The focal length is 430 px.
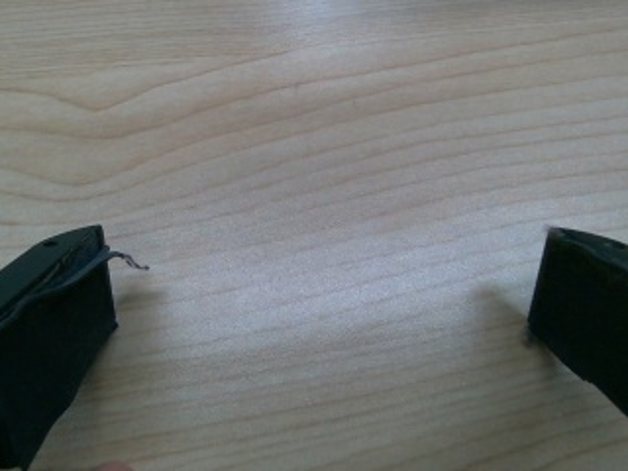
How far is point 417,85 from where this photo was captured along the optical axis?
0.167 m

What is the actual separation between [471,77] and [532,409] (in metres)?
0.119

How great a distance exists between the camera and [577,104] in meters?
0.169

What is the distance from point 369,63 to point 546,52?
0.237 feet

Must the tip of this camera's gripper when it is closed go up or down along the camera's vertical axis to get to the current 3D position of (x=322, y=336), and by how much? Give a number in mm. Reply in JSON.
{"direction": "down", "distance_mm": 24}

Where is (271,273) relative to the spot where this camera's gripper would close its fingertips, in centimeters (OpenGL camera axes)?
(-1.4, -0.6, -2.1)

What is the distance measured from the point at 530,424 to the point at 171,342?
106 millimetres

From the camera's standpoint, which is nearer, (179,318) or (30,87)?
(179,318)

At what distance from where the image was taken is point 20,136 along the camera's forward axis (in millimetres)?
144

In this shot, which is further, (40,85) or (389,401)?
(40,85)

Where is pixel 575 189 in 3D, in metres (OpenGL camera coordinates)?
(0.090, 0.016, -0.155)

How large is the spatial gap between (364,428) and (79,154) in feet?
0.426

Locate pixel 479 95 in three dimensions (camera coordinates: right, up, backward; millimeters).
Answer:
(63, 53, -167)

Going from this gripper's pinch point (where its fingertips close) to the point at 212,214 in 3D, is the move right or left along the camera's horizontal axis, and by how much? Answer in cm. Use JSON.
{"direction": "left", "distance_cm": 3.4}

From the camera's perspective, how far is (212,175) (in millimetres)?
144

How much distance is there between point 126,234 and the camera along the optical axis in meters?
0.134

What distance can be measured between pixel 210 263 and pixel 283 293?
0.082ft

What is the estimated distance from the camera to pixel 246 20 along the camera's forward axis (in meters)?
0.173

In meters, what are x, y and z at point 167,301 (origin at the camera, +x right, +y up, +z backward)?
(-0.045, -0.020, -0.128)

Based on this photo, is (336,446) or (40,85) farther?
(40,85)

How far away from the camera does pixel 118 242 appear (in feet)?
0.436

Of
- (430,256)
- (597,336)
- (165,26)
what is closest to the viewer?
(597,336)

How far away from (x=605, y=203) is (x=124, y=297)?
0.537ft

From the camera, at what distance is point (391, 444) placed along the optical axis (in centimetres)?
12.1

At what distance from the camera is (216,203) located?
14.1cm

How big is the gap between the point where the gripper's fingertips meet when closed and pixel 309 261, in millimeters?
24

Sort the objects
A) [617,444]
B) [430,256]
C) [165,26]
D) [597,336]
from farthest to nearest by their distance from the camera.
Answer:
[165,26] → [430,256] → [617,444] → [597,336]
